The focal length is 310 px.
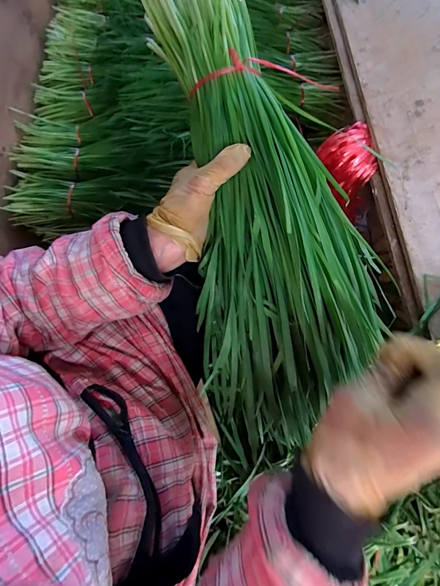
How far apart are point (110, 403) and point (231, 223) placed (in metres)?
0.218

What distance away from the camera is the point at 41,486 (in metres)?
0.215

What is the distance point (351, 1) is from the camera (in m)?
0.505

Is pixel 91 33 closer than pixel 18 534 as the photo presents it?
No

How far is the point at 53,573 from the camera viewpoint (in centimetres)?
19.2

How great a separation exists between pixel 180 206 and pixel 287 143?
0.117 meters

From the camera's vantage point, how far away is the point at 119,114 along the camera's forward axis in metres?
0.634

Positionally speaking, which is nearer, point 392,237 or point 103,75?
point 392,237

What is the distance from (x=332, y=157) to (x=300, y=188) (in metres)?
0.252

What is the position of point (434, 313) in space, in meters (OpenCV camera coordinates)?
(0.260, 0.023, 0.362)

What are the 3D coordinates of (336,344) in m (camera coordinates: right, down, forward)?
(0.105, 0.045, 0.278)

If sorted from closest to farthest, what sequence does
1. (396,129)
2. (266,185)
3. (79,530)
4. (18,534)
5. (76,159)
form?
1. (18,534)
2. (79,530)
3. (266,185)
4. (396,129)
5. (76,159)

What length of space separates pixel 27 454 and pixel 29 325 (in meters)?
0.150

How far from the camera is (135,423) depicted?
33.8 centimetres

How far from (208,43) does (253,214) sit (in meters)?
0.179

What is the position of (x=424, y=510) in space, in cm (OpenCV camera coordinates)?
(27.9, 29.2, 43.2)

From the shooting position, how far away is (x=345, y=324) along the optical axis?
0.277 meters

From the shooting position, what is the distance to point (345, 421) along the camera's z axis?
0.194 metres

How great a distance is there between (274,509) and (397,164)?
43.7 cm

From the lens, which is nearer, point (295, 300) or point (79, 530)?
point (79, 530)

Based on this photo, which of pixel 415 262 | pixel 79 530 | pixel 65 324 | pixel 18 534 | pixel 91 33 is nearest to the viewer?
pixel 18 534

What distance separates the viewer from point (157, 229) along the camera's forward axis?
29.1cm

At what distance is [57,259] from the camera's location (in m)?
0.311
